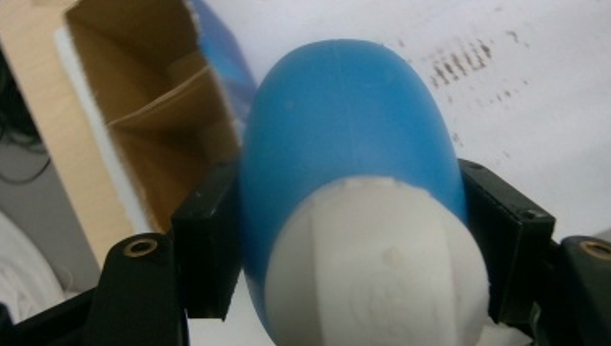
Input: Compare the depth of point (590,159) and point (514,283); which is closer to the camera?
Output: point (514,283)
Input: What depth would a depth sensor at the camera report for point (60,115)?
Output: 48.3 centimetres
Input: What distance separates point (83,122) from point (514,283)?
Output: 53.8 centimetres
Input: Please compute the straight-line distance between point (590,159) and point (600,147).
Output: 1.6 centimetres
